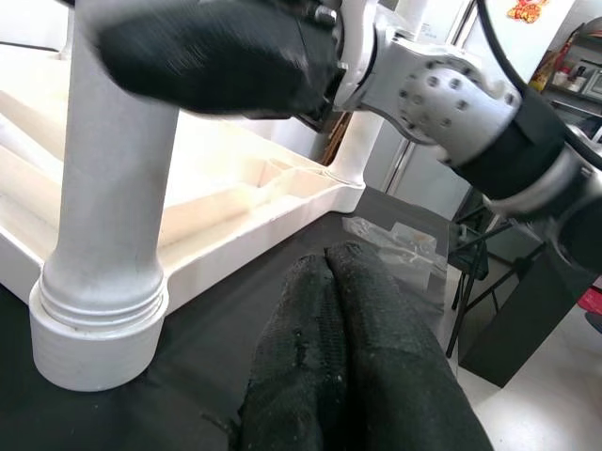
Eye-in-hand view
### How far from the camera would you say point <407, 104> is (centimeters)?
21.4 centimeters from the camera.

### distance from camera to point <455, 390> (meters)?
Estimated at 0.060 meters.

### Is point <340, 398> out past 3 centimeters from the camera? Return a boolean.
true

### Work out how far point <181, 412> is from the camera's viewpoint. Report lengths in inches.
Point <181, 412> sits about 7.6 inches away.

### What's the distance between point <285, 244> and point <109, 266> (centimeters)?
My estimate is 22.4 centimeters.

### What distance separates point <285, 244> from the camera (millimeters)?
383 millimeters from the camera.

